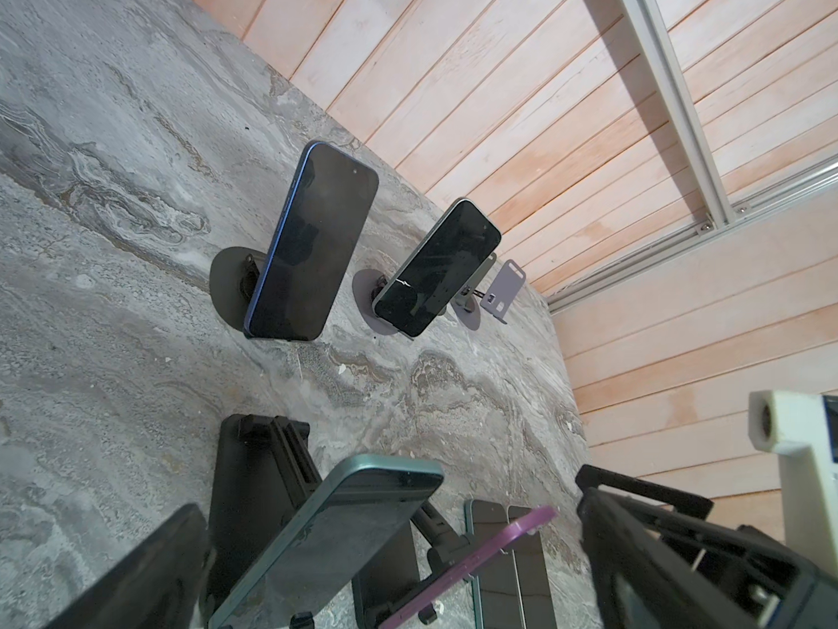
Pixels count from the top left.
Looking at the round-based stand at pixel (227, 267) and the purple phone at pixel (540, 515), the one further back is the round-based stand.
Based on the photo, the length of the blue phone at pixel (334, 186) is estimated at 14.0 cm.
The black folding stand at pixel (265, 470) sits 28.2 cm from the camera.
